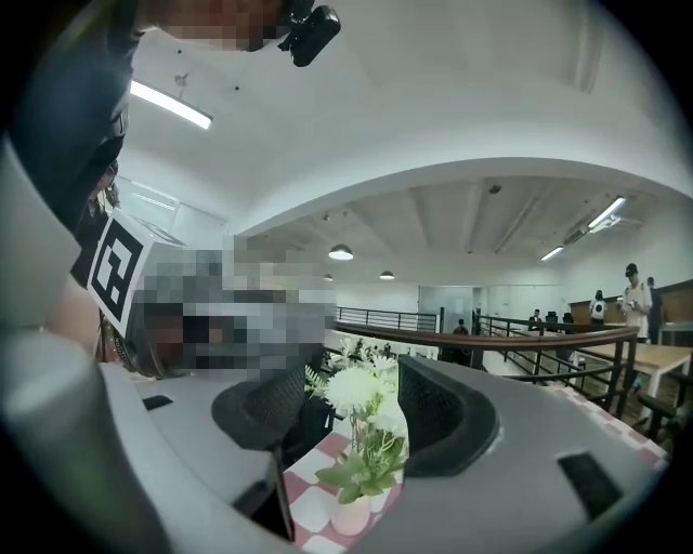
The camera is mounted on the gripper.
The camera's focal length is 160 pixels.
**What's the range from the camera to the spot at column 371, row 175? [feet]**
4.2

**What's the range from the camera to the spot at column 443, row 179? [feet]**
3.6

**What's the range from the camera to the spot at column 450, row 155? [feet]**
3.0

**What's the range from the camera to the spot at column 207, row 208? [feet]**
7.1

